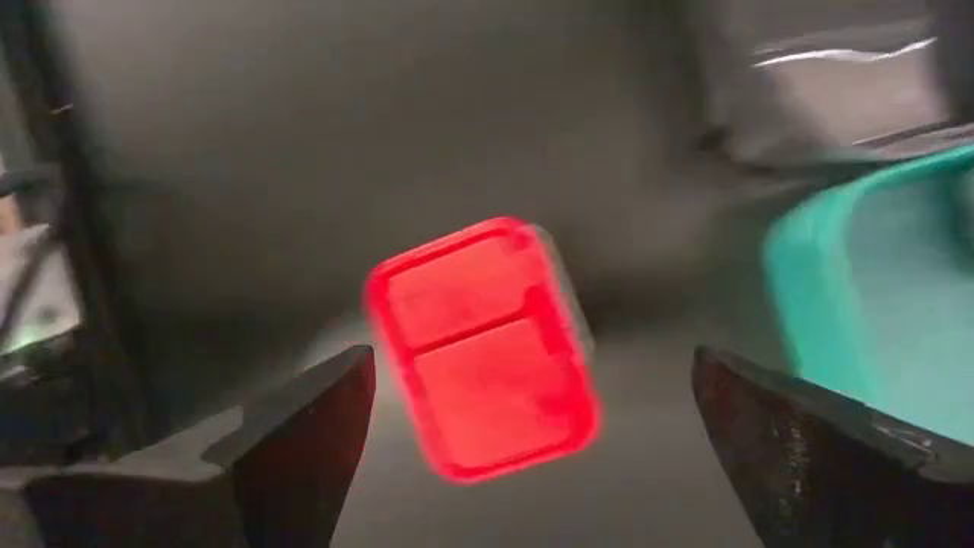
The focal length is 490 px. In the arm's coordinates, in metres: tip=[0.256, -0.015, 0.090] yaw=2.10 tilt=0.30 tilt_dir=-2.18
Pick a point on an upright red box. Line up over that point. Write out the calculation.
Upright red box: pixel (480, 350)
Spot straight below the gripper: (540, 346)
Gap right in the picture ≈ -0.016 m
Gap up in the picture ≈ -0.001 m
Picture right, in the arm's axes = (cos(yaw), sin(yaw)) = (cos(2.10), sin(2.10)) = (-0.505, 0.863)
Picture up, in the arm's axes = (-sin(yaw), cos(yaw)) = (-0.863, -0.505)
Move = gap right * picture right + gap up * picture up = -0.016 * (-0.505, 0.863) + (-0.001) * (-0.863, -0.505) = (0.009, -0.013) m
Goal = tip + move = (0.256, -0.015) + (0.009, -0.013) = (0.265, -0.028) m
Distance to move = sqrt(0.009^2 + (-0.013)^2) = 0.016 m
Lined up to begin with (within 0.02 m)? 0.016 < 0.02, so yes
